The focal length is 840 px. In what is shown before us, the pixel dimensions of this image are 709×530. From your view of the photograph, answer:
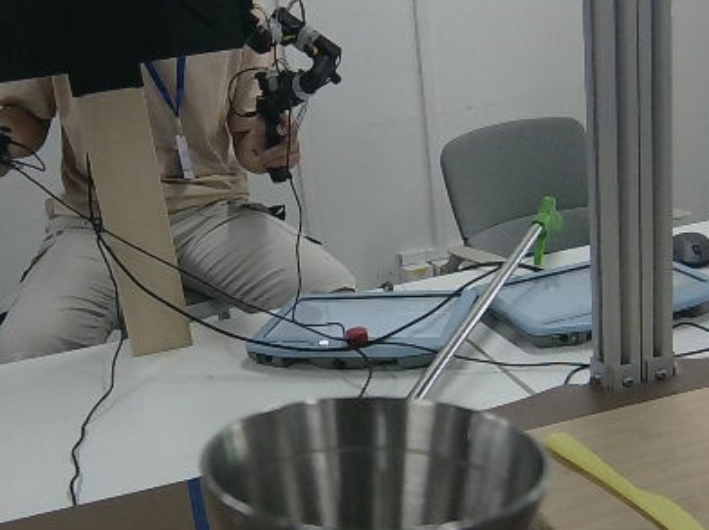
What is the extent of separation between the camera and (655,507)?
0.543 metres

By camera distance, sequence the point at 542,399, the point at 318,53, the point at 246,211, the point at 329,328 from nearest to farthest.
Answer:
the point at 542,399 → the point at 329,328 → the point at 318,53 → the point at 246,211

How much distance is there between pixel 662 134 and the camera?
69.6cm

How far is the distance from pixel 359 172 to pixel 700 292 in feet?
5.391

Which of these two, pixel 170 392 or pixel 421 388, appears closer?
pixel 421 388

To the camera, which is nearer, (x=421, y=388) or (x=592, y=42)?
(x=592, y=42)

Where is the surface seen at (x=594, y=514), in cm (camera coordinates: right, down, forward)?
(15.5, 16.2, 54.9)

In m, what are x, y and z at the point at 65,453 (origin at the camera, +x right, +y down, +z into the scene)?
(-0.347, 0.227, 0.983)

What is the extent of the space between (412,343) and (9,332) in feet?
2.319

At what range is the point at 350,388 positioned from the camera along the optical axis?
3.494 feet

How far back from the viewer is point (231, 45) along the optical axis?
1.203m

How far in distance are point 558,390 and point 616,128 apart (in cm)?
23.0

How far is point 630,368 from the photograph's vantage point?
0.738 meters

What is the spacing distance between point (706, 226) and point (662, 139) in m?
0.955

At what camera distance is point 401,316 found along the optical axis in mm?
1209

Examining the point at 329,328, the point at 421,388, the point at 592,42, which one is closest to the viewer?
the point at 592,42

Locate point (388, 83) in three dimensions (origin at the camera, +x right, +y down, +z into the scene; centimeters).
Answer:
(10.5, -56.6, 265.8)

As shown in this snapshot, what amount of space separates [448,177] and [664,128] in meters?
1.443

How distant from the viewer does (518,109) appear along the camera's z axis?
9.220ft

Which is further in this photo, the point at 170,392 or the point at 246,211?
the point at 246,211

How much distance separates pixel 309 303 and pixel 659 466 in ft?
2.521

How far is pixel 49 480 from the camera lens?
0.923 m

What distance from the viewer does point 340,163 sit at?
267.9cm
